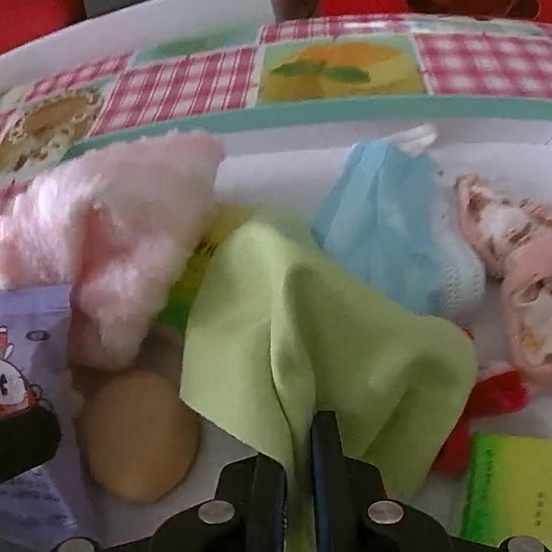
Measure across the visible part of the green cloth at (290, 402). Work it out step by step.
Real size ≈ 9.0 cm
Edges: (186, 332), (418, 488)
Apparent size = √((418 - 186)² + (488 - 332)²) = 280 px
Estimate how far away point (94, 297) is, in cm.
14.6
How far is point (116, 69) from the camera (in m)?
0.351
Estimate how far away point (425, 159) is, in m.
0.186
